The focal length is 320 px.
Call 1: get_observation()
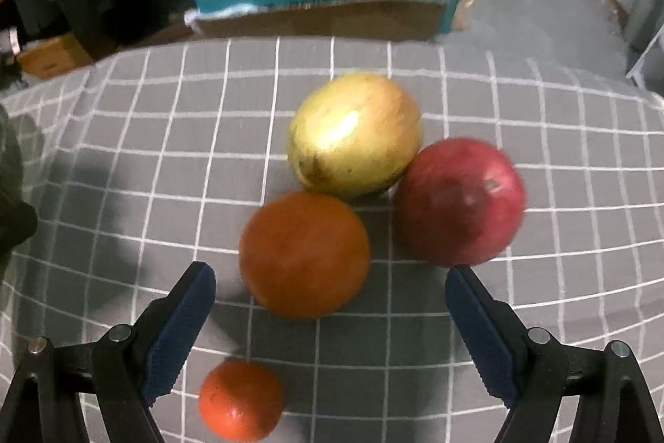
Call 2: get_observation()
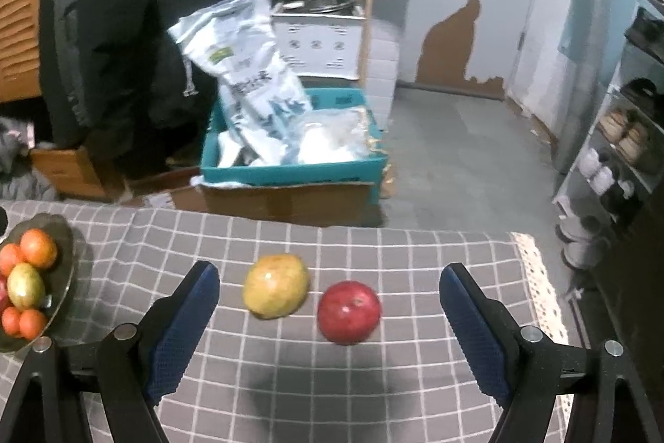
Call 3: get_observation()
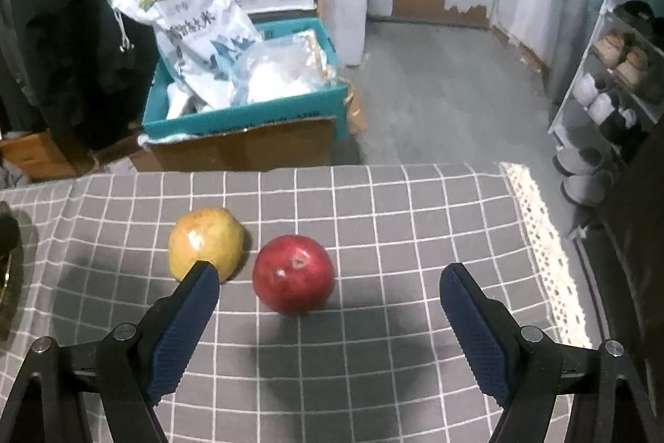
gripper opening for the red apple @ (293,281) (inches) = 3
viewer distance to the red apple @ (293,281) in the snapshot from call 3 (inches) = 10
